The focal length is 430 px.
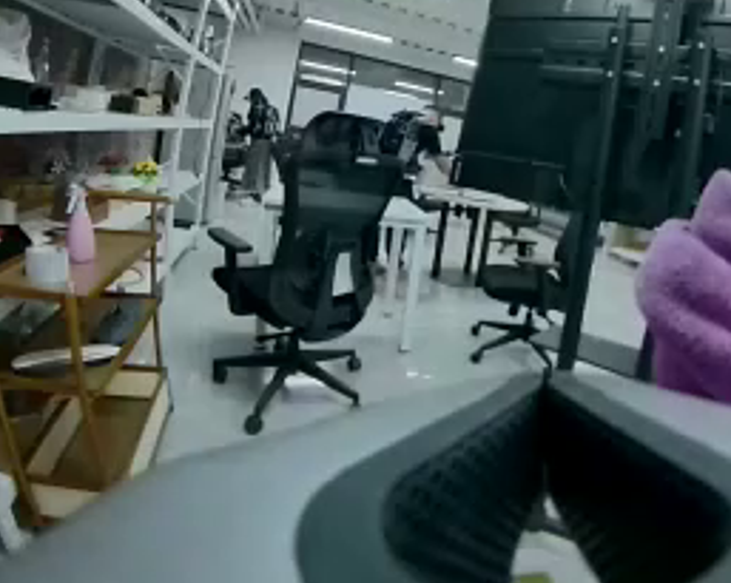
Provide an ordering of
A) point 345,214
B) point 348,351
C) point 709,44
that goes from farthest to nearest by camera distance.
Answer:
point 348,351, point 345,214, point 709,44

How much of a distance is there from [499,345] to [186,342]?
64.91 inches

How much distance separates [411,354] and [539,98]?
164.2 centimetres

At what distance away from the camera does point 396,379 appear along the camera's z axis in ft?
7.20

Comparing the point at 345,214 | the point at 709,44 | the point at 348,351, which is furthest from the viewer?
the point at 348,351

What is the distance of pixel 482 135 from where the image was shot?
1.24 m

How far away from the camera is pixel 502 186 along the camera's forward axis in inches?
46.86

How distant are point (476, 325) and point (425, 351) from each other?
1.361 feet

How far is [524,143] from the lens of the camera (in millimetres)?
1126

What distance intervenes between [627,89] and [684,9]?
0.30 m

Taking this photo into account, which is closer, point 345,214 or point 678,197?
point 678,197

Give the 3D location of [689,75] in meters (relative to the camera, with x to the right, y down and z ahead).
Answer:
(0.703, -0.459, 0.678)

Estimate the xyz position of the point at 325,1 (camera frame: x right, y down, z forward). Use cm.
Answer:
(-64.7, -310.0, 420.2)

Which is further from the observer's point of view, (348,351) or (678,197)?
(348,351)

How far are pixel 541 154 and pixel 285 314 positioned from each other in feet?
3.41

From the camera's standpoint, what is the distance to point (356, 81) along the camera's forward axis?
4.90 m

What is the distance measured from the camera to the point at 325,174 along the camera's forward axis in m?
1.50

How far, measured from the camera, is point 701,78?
0.65m

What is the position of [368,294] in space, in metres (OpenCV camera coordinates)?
(0.011, 0.013, 1.862)

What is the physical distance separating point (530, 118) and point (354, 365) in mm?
1505

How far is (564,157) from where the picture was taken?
103.6cm

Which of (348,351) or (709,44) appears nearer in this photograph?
(709,44)

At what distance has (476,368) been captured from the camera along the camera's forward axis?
2321mm
